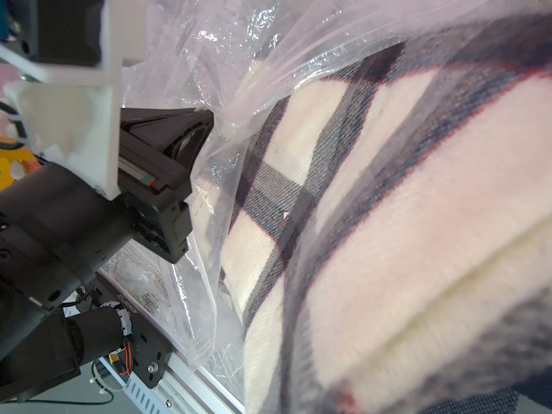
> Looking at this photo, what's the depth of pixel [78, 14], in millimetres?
Maybe 126 millimetres.
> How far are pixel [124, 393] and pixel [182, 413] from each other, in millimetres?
Around 114 millimetres.
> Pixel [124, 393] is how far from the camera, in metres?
Close to 0.453 metres.
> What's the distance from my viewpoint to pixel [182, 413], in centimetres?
Roughly 39.7 centimetres.
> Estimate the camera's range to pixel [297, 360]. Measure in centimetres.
8.1 centimetres.
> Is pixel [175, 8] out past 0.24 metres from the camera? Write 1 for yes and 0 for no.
1
